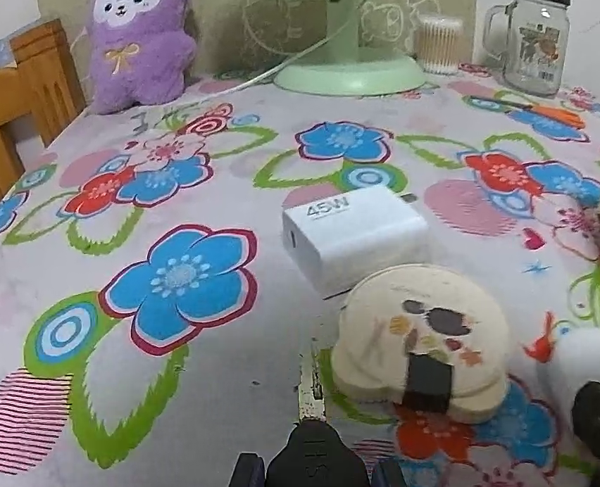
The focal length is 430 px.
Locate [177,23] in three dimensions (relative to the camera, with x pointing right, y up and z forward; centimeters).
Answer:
(-14.4, 27.3, 46.1)

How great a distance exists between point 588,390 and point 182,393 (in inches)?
5.88

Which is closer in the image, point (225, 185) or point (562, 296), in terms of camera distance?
point (562, 296)

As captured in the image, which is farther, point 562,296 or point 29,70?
point 29,70

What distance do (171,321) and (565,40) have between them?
20.87 inches

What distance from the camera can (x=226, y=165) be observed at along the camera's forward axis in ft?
1.036

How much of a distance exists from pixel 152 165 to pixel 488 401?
0.978ft

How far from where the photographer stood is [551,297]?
0.188 meters

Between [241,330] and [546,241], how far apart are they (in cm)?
17.7

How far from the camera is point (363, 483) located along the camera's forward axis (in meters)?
0.104

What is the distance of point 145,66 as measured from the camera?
453mm

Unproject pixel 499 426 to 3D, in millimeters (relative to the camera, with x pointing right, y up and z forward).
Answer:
(74, -64, 137)

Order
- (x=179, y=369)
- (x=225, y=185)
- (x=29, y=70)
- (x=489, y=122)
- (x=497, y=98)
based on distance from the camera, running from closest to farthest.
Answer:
(x=179, y=369) < (x=225, y=185) < (x=489, y=122) < (x=497, y=98) < (x=29, y=70)

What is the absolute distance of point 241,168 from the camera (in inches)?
12.20

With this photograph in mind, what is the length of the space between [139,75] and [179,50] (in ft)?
0.177

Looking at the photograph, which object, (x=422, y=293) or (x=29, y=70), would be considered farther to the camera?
(x=29, y=70)

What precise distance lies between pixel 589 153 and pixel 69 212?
0.436 meters

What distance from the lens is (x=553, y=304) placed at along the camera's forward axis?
7.25 inches

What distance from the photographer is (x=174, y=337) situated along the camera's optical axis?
0.185m

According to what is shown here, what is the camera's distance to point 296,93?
447mm

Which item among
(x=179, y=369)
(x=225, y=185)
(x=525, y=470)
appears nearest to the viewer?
(x=525, y=470)

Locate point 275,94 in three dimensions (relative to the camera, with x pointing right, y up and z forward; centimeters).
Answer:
(-2.6, 16.3, 45.1)

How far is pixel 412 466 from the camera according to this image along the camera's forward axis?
0.128 metres
